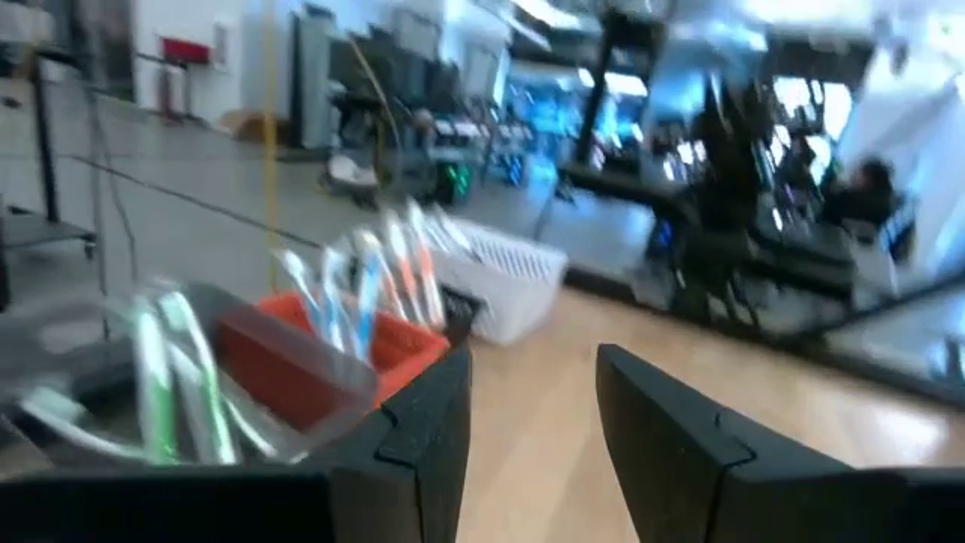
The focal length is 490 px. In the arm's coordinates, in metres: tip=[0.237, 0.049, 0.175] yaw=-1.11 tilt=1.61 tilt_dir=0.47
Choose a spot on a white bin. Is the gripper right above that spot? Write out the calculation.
White bin: at (514, 279)
Spot straight below the gripper: below the image
Gap right in the image ≈ 0.036 m
Gap up in the image ≈ 0.379 m
Image right, in the arm's axes = (cos(yaw), sin(yaw)) = (cos(-1.11), sin(-1.11)) = (0.445, -0.896)
Image up, in the arm's axes = (-sin(yaw), cos(yaw)) = (0.896, 0.445)
Move = gap right × image right + gap up × image up = 0.036 × (0.445, -0.896) + 0.379 × (0.896, 0.445) = (0.356, 0.136) m
Target = tip + move = (0.237, 0.049) + (0.356, 0.136) = (0.593, 0.185) m
Distance to move = √(0.356² + 0.136²) = 0.381 m
Lined up (within 0.02 m)? 0.381 ≥ 0.02, so no
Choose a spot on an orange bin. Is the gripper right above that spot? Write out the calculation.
Orange bin: at (410, 346)
Spot straight below the gripper: below the image
Gap right in the image ≈ -0.050 m
Gap up in the image ≈ 0.278 m
Image right, in the arm's axes = (cos(yaw), sin(yaw)) = (cos(-1.11), sin(-1.11)) = (0.445, -0.896)
Image up, in the arm's axes = (-sin(yaw), cos(yaw)) = (0.896, 0.445)
Move = gap right × image right + gap up × image up = -0.050 × (0.445, -0.896) + 0.278 × (0.896, 0.445) = (0.227, 0.169) m
Target = tip + move = (0.237, 0.049) + (0.227, 0.169) = (0.464, 0.218) m
Distance to move = √(0.227² + 0.169²) = 0.283 m
Lined up (within 0.02 m)? 0.283 ≥ 0.02, so no
